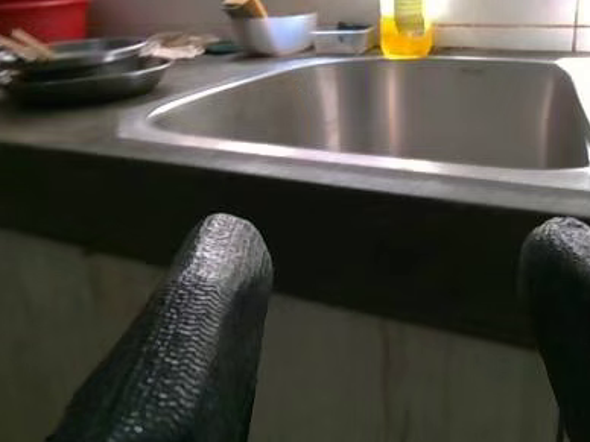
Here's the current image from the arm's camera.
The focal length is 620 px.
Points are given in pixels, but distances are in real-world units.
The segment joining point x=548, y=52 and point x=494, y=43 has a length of 2.8 inches.
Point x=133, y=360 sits 2.5 inches from the camera.
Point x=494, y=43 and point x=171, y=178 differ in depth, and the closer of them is point x=171, y=178.
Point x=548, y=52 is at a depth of 30.4 inches.
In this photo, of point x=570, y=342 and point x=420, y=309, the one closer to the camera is point x=570, y=342.
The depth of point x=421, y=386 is 15.2 inches.
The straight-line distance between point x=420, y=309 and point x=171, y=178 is 7.2 inches.
